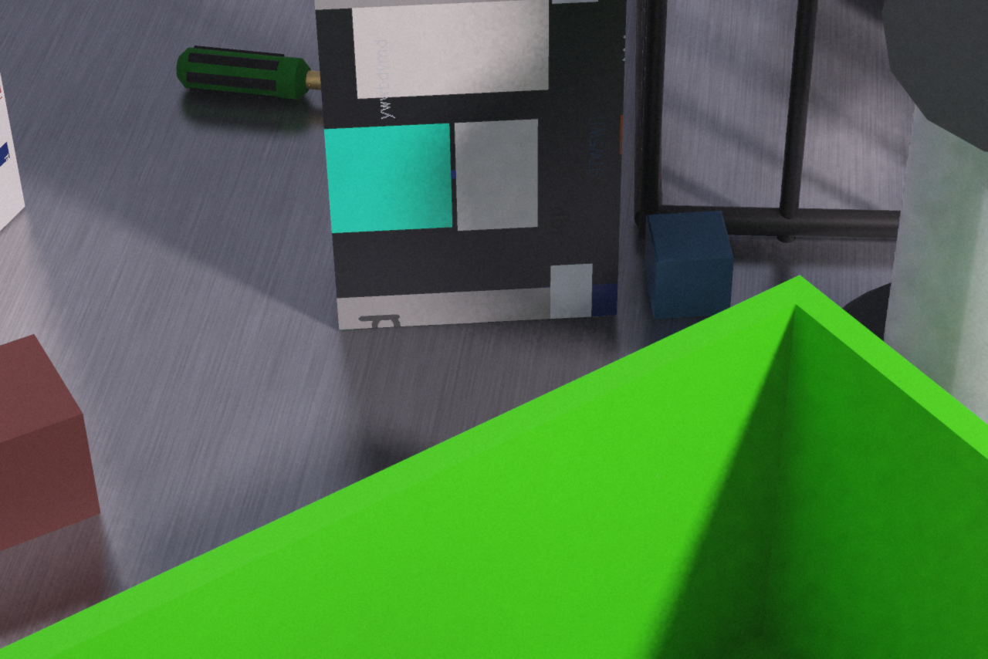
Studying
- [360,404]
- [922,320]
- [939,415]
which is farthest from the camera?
[360,404]

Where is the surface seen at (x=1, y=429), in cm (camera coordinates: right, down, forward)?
(-13.7, 2.8, 61.8)

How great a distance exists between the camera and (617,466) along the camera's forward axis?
0.524m

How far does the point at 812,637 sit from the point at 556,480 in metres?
0.109

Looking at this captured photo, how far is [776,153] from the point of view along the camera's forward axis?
0.781 m

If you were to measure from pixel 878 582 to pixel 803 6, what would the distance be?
212mm

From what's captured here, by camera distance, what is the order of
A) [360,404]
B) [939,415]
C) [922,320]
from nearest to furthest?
[939,415], [922,320], [360,404]

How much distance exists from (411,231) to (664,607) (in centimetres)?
16.9

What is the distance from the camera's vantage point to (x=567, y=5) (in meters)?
0.637

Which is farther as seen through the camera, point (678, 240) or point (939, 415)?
point (678, 240)

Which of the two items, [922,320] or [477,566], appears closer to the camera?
[477,566]

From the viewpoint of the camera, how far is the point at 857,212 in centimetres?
73.6

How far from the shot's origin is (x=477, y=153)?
66.8 cm

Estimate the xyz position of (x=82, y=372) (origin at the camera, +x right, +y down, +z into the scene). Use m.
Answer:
(-0.129, 0.013, 0.696)

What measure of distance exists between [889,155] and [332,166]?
21.8 cm

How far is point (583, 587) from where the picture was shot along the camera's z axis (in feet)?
1.782

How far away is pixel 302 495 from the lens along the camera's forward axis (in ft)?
2.144

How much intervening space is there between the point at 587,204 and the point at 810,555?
159 mm

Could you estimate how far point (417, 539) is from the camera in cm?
49.5

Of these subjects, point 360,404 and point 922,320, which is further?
point 360,404

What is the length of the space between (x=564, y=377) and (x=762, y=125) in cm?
15.4

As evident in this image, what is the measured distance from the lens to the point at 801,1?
682 millimetres

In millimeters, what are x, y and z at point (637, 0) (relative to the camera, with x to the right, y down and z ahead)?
(54, -125, 844)
